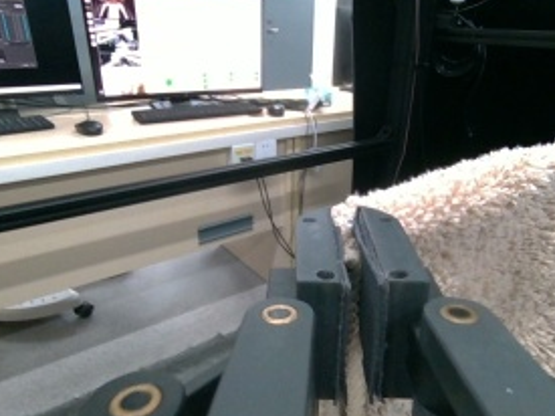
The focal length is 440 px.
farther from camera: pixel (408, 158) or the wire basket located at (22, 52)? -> wire basket not visible
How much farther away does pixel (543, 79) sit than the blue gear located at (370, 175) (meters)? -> no blue gear visible
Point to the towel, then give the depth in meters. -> (495, 241), 0.15 m
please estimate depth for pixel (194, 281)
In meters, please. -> approximately 1.90 m
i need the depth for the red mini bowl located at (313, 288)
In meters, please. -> can't see any red mini bowl
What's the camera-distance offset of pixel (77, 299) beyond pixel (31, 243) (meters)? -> approximately 0.45 m
